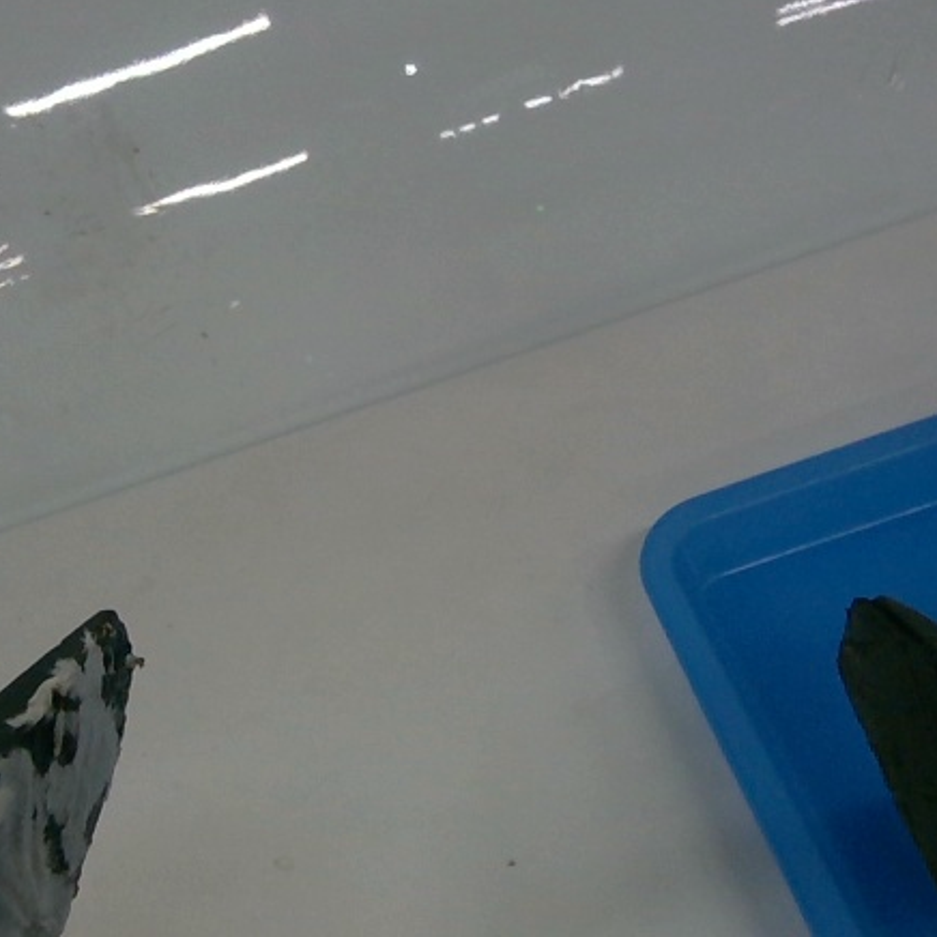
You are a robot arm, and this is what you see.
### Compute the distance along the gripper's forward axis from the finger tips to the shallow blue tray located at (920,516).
~0.224 m.

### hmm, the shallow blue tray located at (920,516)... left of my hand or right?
Right.

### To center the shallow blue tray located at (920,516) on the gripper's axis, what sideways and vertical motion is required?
Right by 0.205 m and down by 0.144 m.

